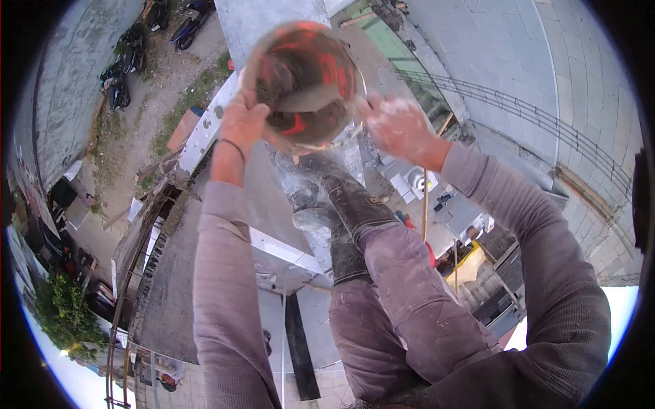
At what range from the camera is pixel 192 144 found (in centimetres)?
59.8

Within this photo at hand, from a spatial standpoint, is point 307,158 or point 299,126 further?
point 307,158

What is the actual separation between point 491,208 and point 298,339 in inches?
160.98

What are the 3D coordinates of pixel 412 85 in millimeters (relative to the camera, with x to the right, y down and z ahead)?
(1693, -2372, 3561)

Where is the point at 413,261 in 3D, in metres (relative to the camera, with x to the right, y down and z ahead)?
(0.166, 0.119, 0.383)

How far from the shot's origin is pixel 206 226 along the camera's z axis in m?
0.231

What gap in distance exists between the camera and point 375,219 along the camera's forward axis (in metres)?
0.468

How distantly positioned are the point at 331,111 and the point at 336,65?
126mm

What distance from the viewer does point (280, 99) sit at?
1.741ft

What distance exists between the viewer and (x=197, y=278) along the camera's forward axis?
0.706 ft

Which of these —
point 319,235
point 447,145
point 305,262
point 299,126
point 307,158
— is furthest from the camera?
point 305,262

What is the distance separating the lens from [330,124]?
1.656 ft

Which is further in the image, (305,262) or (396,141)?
(305,262)

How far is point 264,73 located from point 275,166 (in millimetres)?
312

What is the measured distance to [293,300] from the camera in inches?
156.36

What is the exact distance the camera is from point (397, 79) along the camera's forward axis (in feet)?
7.751

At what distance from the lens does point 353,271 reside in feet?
1.970

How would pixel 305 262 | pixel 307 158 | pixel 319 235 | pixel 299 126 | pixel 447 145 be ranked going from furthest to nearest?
pixel 305 262
pixel 319 235
pixel 307 158
pixel 299 126
pixel 447 145

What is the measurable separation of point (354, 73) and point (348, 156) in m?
0.337

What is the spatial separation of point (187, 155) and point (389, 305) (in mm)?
763

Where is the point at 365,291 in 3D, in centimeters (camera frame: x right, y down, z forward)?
(9.7, 24.1, 52.6)

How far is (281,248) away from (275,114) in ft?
2.133
